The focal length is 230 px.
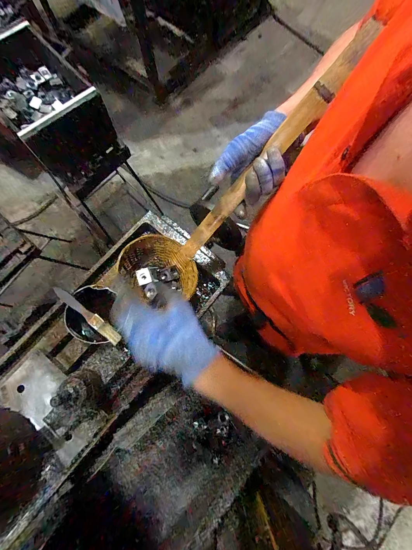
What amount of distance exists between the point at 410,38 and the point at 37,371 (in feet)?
2.138

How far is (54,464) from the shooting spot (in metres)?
0.383

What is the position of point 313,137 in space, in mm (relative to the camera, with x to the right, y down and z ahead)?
(131, -167, 286)

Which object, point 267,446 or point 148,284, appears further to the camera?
point 267,446

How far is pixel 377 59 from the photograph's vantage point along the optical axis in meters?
0.224

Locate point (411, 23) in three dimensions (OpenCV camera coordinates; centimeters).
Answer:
(17.7, -21.7, 20.2)

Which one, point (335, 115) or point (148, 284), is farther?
point (148, 284)

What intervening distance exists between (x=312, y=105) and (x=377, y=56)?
0.218ft

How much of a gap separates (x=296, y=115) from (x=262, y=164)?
0.222 ft

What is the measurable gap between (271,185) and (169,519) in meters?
0.690

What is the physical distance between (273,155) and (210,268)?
0.827 feet

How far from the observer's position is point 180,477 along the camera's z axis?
20.71 inches

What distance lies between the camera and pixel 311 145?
0.292 meters

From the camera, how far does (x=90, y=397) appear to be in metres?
0.408

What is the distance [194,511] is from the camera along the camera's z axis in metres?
0.492

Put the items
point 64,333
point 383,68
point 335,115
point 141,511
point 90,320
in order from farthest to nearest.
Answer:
point 141,511
point 64,333
point 90,320
point 335,115
point 383,68

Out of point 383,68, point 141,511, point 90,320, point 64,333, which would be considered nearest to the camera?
point 383,68

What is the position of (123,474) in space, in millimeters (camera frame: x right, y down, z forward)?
(-190, 455, 538)

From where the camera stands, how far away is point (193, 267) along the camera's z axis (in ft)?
1.407

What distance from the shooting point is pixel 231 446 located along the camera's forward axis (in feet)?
1.666

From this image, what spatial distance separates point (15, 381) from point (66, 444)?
0.472ft

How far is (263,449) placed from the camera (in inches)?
19.29

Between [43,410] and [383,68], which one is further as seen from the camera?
[43,410]
